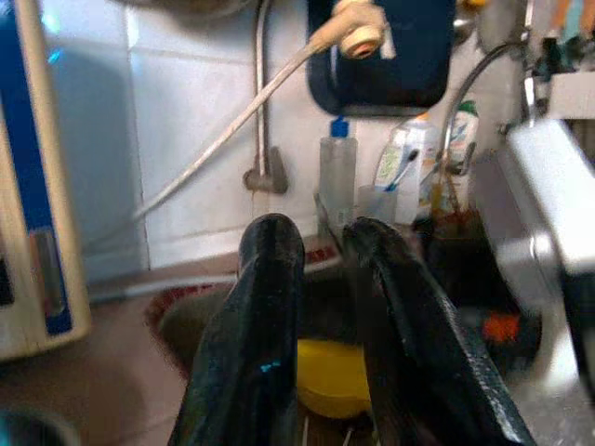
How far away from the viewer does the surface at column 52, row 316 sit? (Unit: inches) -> 11.4
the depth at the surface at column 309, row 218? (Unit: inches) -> 25.8
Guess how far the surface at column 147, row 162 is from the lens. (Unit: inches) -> 18.5
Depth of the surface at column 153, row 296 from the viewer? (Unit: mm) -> 425
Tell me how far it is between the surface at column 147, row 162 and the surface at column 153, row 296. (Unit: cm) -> 17.0
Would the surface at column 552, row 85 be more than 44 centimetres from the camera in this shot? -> yes
